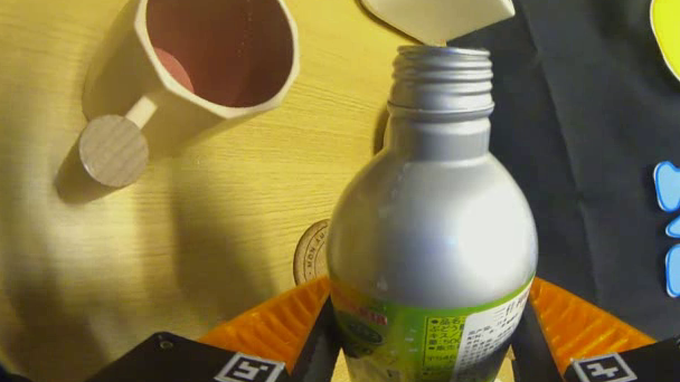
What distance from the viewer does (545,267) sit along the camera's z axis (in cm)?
59.7

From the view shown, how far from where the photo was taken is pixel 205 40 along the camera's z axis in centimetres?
15.0

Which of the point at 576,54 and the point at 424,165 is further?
the point at 576,54

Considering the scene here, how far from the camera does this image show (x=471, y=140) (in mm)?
86

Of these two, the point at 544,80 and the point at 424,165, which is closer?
the point at 424,165

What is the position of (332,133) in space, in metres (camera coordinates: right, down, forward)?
(-0.006, -0.052, 0.287)

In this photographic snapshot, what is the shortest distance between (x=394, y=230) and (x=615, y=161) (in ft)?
2.004

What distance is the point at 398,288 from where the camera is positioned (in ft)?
0.287

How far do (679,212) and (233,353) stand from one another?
707 mm

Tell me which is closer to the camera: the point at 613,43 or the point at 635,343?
the point at 635,343

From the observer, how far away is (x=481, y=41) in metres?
0.584

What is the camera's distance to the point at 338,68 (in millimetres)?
313

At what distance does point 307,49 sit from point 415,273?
25.7cm

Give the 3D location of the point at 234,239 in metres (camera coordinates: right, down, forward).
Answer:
(-0.060, 0.032, 0.200)

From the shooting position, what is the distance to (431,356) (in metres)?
0.095

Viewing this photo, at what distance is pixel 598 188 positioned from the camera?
520 millimetres

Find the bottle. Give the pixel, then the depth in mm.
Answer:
[432,242], 84 mm

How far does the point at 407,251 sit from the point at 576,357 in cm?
5.9
